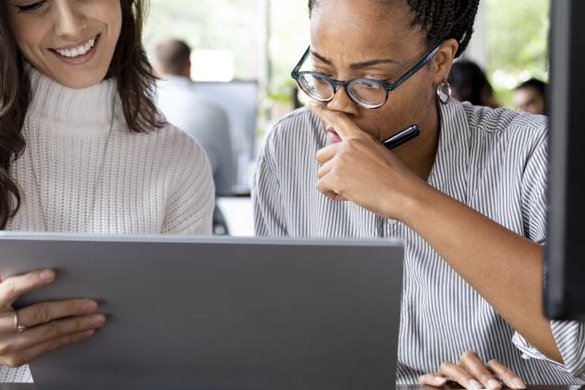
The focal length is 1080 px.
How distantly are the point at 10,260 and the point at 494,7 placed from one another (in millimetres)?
7351

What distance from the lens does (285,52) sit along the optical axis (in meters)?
7.87

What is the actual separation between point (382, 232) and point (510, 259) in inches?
12.5

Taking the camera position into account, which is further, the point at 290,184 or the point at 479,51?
the point at 479,51

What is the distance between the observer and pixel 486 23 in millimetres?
7992

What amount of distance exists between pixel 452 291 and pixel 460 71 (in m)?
2.74

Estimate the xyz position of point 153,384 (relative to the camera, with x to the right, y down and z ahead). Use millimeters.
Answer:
(-151, 206, 1184)

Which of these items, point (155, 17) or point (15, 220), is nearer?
point (15, 220)

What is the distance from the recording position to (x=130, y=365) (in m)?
1.16

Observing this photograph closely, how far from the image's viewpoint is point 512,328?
1629mm

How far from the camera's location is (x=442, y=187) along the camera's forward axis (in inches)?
67.8

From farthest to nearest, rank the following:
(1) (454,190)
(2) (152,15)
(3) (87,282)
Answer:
(2) (152,15)
(1) (454,190)
(3) (87,282)

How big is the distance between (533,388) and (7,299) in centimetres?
64

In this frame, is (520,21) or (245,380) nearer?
(245,380)

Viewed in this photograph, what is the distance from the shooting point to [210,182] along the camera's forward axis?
1.87m

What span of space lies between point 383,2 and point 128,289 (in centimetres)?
76

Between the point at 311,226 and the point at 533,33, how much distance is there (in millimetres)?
6610

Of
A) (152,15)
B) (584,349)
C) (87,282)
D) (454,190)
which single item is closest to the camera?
(87,282)

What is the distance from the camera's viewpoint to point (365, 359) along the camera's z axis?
1.16 m

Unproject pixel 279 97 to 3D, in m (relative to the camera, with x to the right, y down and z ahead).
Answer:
(-0.06, -0.45, 4.96)

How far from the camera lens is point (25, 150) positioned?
172 cm

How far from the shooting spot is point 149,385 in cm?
119

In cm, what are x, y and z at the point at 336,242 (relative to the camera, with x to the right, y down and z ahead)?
(4, 4, 103)
